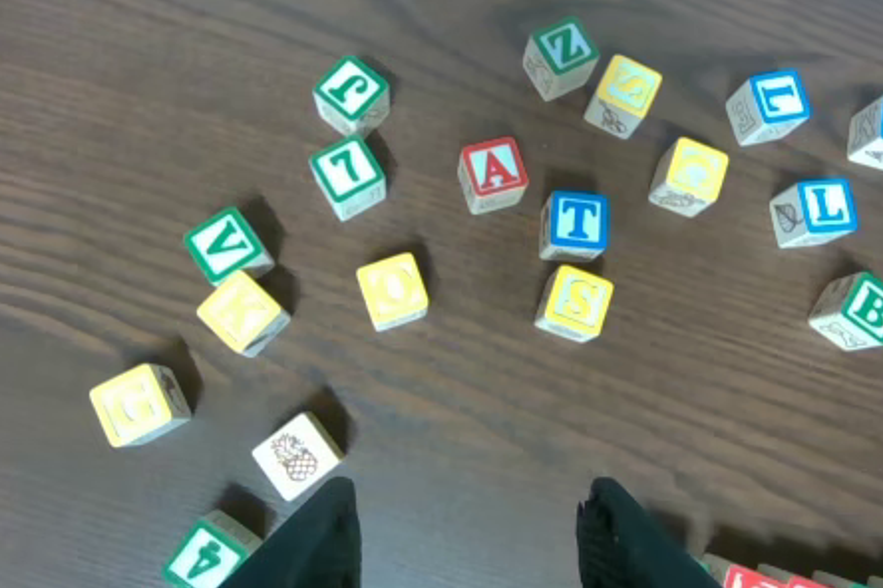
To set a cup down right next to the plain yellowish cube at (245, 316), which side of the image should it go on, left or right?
left
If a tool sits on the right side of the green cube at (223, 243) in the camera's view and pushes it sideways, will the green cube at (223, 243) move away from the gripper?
yes
